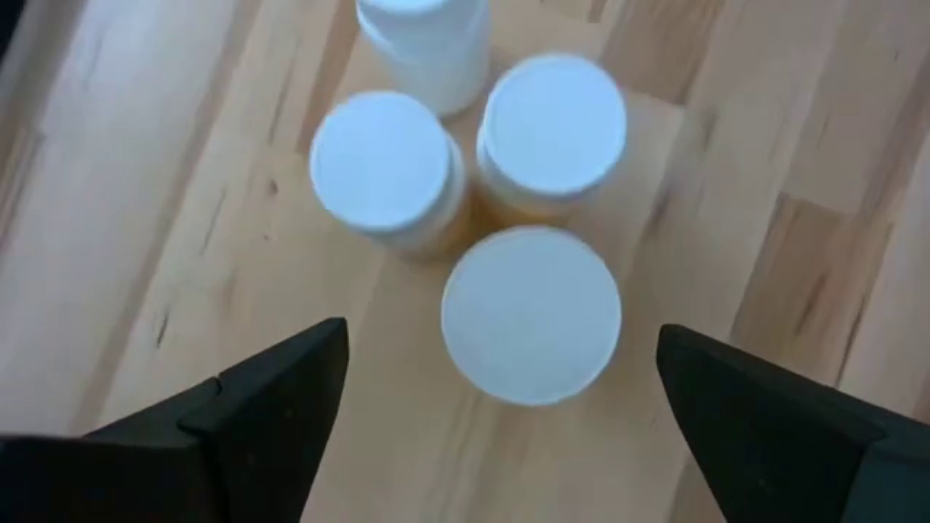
Measured in the wrist cam image, the white bottle at (554, 124)'s vertical distance from the end effector's aim line is 4.9 cm up.
Measured in the wrist cam image, the white cap at (531, 298)'s vertical distance from the end effector's aim line is 0.8 cm up.
Measured sideways from the fingers, the position of the white bottle at (554, 124) is 1.1 cm right.
The z-distance from the camera to the white bottle at (554, 124) is 11.6 cm.
Projected onto the approach axis, the distance from the fingertips to the white cap at (531, 298) comes to 1.1 cm.
